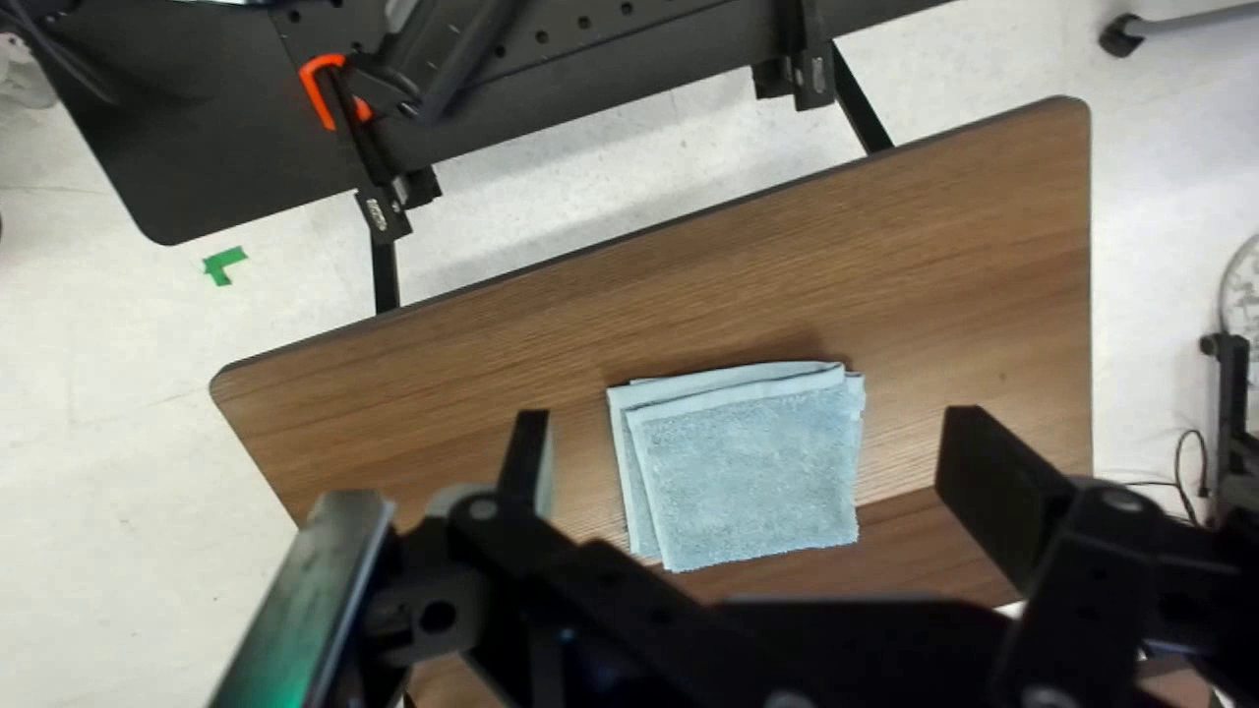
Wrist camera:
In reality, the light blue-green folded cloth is 18.8 cm wide.
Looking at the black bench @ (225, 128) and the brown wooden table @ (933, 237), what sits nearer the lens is the black bench.
